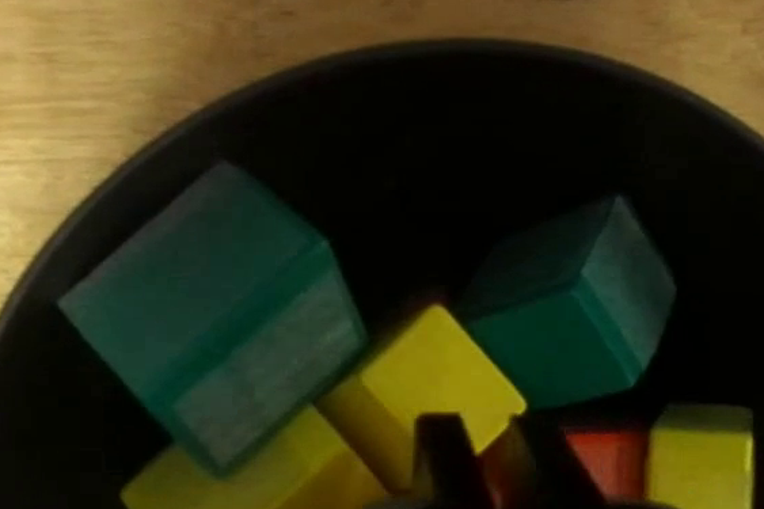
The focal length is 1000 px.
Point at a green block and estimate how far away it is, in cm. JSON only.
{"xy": [213, 312], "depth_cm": 16.3}
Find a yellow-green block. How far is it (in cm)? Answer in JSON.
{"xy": [702, 439], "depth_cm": 18.7}
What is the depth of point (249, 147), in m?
0.170
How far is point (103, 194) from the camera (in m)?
0.150
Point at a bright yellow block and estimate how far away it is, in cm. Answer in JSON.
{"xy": [424, 373], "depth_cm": 18.9}
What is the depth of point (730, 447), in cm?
18.5
